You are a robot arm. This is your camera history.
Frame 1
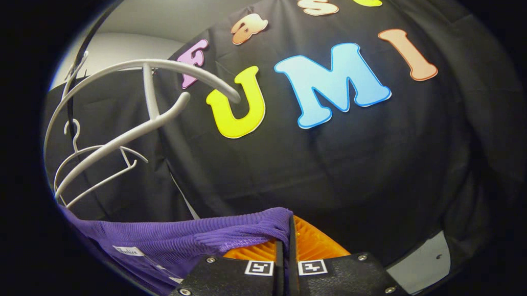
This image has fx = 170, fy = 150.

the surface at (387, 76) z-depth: 0.378 m.
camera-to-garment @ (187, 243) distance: 0.112 m.
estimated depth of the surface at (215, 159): 0.699 m.
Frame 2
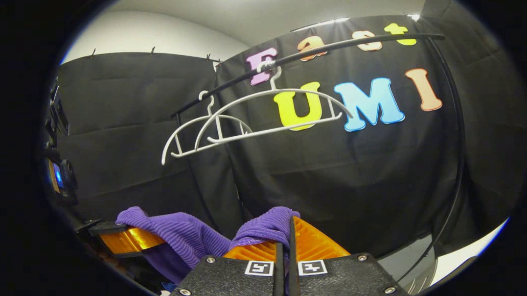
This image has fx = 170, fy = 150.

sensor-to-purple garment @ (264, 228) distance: 0.112 m.
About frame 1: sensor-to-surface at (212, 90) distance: 0.728 m.
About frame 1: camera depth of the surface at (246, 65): 0.642 m.
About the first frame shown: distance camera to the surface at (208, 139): 0.722 m.
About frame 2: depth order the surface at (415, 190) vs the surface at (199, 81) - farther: The surface at (199, 81).
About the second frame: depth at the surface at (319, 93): 0.352 m.
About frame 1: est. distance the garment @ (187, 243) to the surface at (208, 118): 0.693 m.
